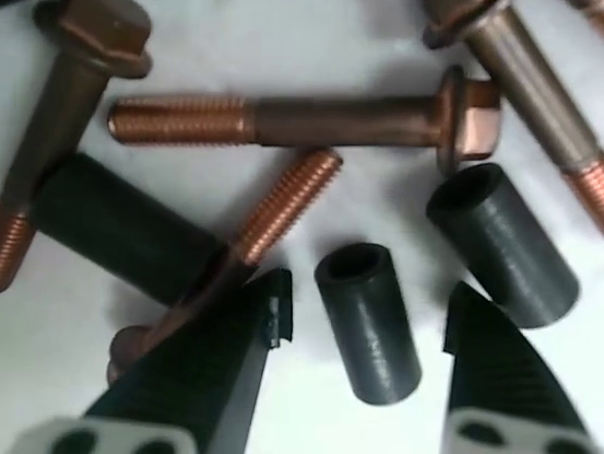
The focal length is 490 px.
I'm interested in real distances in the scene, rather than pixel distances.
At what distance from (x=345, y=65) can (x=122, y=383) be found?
0.073m

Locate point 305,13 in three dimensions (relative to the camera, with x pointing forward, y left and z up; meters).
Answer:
(0.093, -0.001, 0.041)

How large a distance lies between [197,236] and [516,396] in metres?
0.069

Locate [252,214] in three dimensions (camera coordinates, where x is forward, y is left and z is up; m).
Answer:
(0.110, 0.011, 0.003)

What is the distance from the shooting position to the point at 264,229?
109 millimetres

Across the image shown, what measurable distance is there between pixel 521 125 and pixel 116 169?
90 millimetres

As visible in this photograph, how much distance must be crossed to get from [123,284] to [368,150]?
6.9 cm

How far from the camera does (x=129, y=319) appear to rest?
130 millimetres

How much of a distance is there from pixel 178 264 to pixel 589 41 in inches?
3.75

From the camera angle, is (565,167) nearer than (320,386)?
Yes

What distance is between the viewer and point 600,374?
5.19 inches

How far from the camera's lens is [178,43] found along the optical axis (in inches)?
3.80

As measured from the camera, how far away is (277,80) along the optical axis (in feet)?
0.327

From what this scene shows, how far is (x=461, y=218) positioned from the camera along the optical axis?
3.97 inches

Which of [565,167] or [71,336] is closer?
[565,167]

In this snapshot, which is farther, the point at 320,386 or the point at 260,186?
the point at 320,386

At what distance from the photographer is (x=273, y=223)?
0.355 ft

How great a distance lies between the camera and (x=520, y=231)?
4.02 inches

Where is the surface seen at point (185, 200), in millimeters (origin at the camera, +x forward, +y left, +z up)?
(114, 27, 6)

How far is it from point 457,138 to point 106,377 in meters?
0.105

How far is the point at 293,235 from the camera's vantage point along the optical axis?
0.120 meters

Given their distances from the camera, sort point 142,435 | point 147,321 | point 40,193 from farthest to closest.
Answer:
point 147,321 > point 40,193 > point 142,435

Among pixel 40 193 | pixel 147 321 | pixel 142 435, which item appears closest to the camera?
pixel 142 435
